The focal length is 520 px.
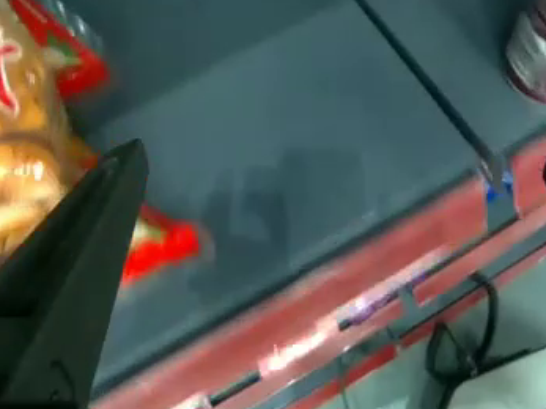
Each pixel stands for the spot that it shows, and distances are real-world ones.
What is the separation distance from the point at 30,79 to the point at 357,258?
178mm

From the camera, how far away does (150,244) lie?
0.267m

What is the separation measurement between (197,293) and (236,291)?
0.020 m

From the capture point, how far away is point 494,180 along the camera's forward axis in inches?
11.00

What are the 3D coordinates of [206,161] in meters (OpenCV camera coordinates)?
(-0.037, -0.024, 0.297)

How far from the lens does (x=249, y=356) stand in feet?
0.932

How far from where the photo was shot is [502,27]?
0.982ft

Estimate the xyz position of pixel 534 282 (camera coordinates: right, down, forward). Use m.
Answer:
(0.568, 0.170, 1.094)

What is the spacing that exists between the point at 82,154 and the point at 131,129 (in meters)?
0.050

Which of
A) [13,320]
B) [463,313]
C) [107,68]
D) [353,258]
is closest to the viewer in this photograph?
[13,320]

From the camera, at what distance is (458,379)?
3.414ft

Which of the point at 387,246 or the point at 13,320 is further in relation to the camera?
the point at 387,246

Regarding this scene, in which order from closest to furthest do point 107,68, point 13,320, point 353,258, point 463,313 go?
point 13,320, point 353,258, point 107,68, point 463,313

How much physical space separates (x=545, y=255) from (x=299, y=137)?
975 millimetres

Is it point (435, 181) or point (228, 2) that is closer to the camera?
point (435, 181)

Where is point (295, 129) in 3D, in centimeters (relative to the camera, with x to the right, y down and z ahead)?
(1.3, -4.3, 29.6)

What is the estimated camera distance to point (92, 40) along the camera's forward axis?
32.1cm

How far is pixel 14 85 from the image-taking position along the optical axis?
0.761 feet

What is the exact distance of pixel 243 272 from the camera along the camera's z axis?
0.894 ft

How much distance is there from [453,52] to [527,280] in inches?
37.37

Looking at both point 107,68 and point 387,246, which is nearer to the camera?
point 387,246

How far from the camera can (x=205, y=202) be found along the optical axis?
28.9 cm

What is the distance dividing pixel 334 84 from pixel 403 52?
0.048 meters
